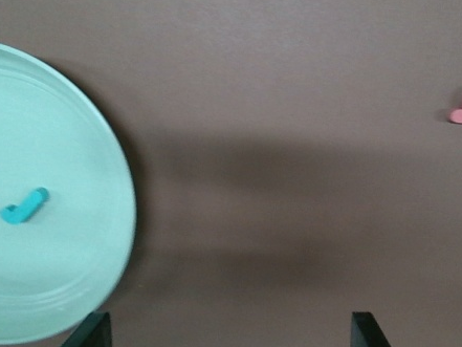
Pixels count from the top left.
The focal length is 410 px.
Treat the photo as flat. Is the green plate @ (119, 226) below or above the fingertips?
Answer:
above
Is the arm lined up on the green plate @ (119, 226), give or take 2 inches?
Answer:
no
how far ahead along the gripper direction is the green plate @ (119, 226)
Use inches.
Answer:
around 3.8 inches
